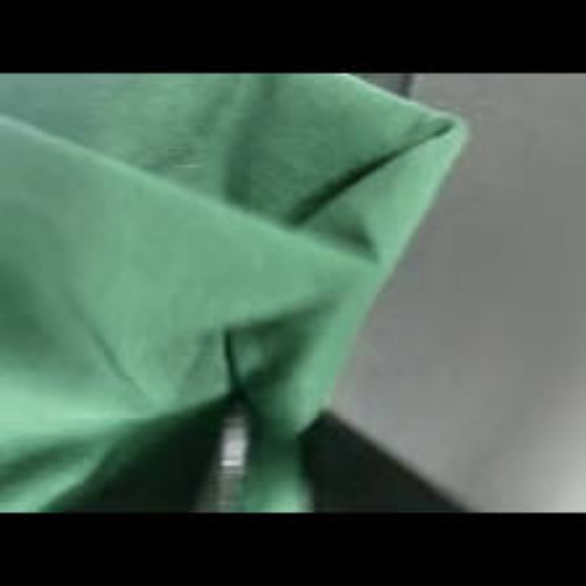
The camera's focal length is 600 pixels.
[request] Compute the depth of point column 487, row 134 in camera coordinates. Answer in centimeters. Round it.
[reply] approximately 26 cm
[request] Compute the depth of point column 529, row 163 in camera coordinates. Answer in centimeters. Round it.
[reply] approximately 27 cm
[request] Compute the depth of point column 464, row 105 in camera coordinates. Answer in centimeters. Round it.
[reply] approximately 25 cm
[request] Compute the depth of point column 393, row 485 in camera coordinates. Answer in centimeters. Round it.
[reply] approximately 11 cm
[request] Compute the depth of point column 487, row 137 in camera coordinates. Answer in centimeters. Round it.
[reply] approximately 26 cm
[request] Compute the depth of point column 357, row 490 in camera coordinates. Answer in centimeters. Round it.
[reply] approximately 11 cm
